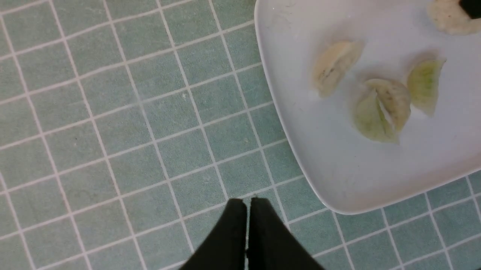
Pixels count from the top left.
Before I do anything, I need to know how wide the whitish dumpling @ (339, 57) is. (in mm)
29
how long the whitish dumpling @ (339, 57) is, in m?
0.052
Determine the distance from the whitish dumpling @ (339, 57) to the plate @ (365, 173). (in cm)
11.6
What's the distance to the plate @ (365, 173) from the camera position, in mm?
334
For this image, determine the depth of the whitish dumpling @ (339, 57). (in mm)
314
